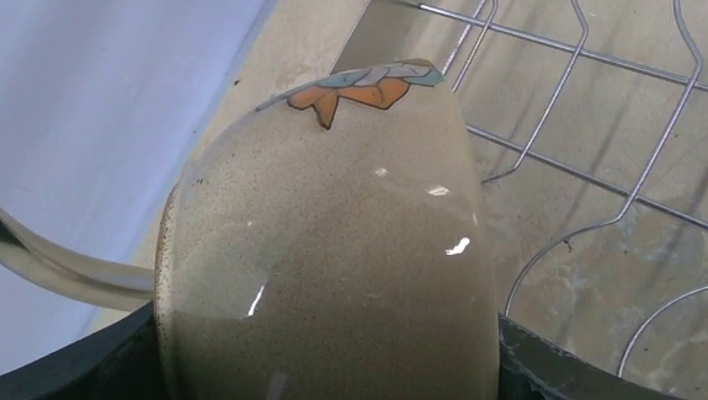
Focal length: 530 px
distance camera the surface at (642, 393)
The z-distance from the camera to the surface at (642, 393) is 6.8 cm.

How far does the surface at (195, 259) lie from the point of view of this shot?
Relative to the camera, the surface at (195, 259) sits at a depth of 9.3 cm.

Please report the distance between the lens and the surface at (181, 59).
The surface at (181, 59) is at a depth of 35.0 cm.

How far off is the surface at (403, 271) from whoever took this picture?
The surface at (403, 271) appears at a camera distance of 8.5 cm.

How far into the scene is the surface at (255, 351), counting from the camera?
The surface at (255, 351) lies at roughly 8.9 cm from the camera.

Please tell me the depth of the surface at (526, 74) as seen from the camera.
The range from the camera to the surface at (526, 74) is 24.5 cm.

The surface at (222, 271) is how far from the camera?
The depth of the surface at (222, 271) is 9.1 cm.

